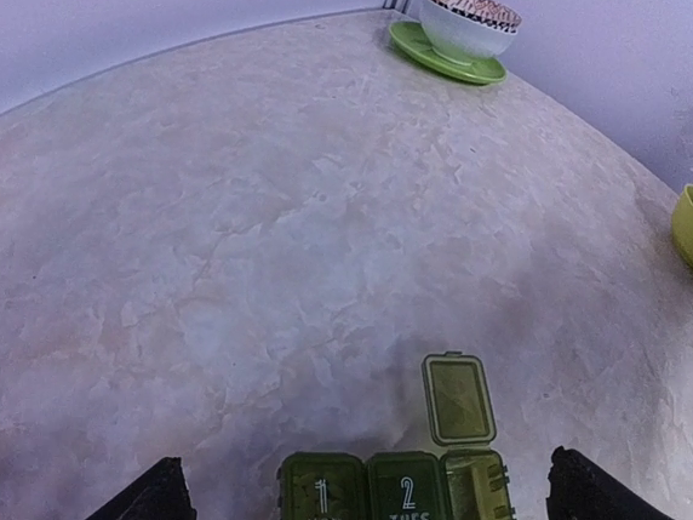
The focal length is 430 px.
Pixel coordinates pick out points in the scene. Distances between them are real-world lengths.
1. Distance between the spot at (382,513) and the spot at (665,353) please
About 25.1 cm.
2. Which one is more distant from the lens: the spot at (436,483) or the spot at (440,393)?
It's the spot at (440,393).
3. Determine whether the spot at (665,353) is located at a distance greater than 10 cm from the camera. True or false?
true
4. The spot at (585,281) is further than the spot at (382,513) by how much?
Just about 14.4 cm.
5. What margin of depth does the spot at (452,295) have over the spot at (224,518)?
It's 9.7 cm deeper.
